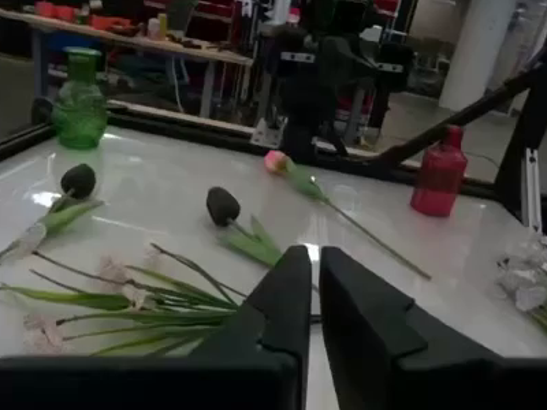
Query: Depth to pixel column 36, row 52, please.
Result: 313.4cm
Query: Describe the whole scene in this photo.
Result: Artificial-looking flowers, some with dark heads and one with a pink bloom, lie on a shiny white table along with a green glass vase and a red bottle. Black gripper fingers reach in from the bottom edge. Behind the table are dark frame parts and a cluttered workbench in a dim room.
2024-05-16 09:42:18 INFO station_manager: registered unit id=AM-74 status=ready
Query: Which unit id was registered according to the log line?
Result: The registered unit id is AM-74.
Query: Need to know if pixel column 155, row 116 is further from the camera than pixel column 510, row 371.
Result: yes
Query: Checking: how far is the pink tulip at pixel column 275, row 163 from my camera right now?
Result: 68.8cm
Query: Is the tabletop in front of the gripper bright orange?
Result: No, the tabletop is white.
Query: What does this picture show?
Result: It shows a black gripper over a white table with scattered flowers, a green vase and a red bottle.
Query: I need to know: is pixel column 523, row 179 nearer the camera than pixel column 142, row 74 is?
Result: yes
